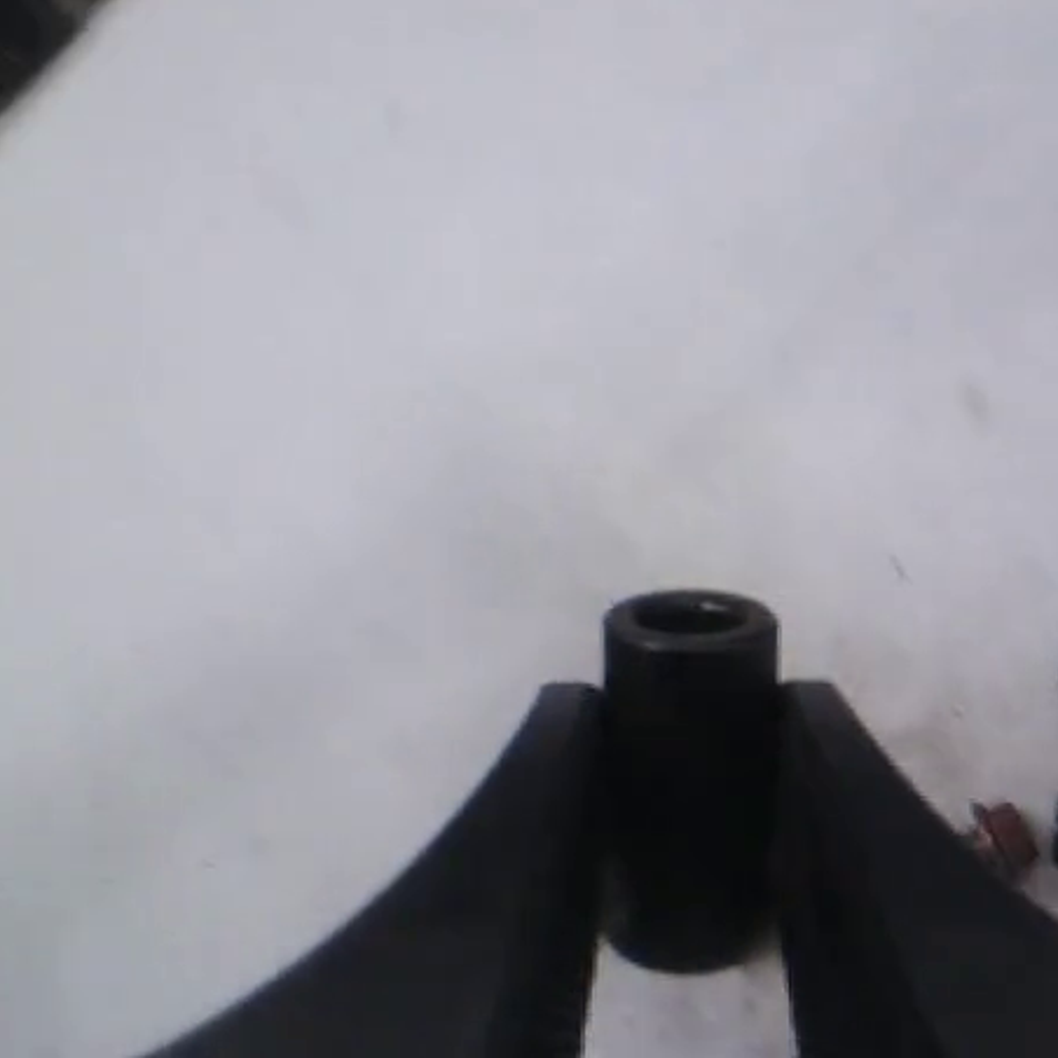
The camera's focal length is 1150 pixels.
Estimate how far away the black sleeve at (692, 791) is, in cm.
11.2
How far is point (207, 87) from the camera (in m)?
0.596
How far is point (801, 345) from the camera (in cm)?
39.7
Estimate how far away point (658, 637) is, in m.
0.111
